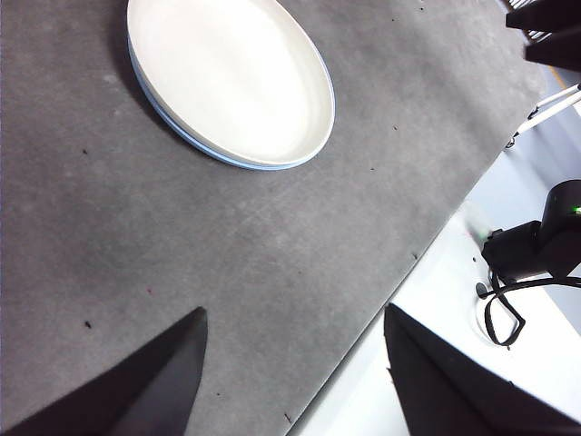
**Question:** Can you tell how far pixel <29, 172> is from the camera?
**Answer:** about 27.3 cm

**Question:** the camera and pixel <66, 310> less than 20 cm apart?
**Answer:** no

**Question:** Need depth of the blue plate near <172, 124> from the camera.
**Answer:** about 32.6 cm

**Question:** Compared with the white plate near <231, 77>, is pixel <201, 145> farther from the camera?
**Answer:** no

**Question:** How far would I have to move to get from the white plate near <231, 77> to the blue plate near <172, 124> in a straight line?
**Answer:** about 9.4 cm

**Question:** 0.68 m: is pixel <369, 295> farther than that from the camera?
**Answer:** no

